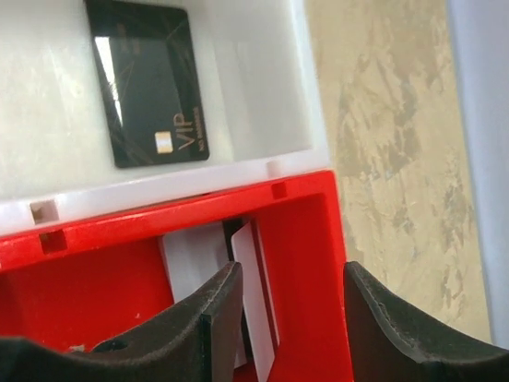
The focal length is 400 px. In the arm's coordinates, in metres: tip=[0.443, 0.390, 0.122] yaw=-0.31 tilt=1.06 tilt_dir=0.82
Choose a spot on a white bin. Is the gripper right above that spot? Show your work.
White bin: pixel (8, 170)
Where the gripper would land: (198, 258)
Error right in the picture: about -0.085 m
Error up in the picture: about 0.042 m
Picture right, in the arm's axes = (cos(yaw), sin(yaw)) = (cos(-0.31), sin(-0.31)) = (0.952, -0.305)
Picture up, in the arm's axes = (-sin(yaw), cos(yaw)) = (0.305, 0.952)
Move = error right * picture right + error up * picture up = -0.085 * (0.952, -0.305) + 0.042 * (0.305, 0.952) = (-0.068, 0.066) m
Target = tip + move = (0.443, 0.390) + (-0.068, 0.066) = (0.375, 0.456) m
Length of the move = sqrt((-0.068)^2 + 0.066^2) = 0.095 m
Lined up (within 0.02 m)? 0.095 >= 0.02, so no
